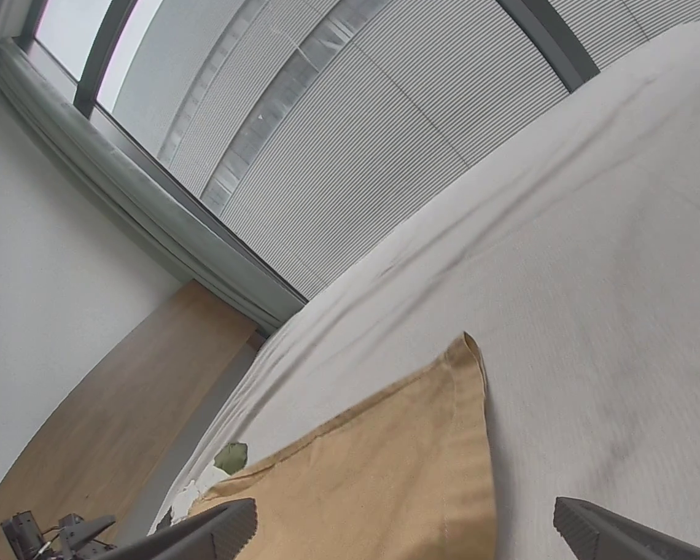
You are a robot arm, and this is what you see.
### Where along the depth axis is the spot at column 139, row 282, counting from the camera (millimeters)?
1359mm

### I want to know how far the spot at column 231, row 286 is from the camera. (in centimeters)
142.6cm

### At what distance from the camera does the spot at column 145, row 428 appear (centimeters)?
94.2cm

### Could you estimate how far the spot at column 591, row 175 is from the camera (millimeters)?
274mm

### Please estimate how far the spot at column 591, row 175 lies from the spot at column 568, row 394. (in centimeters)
26.8cm

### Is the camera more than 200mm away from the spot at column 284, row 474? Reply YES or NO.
YES

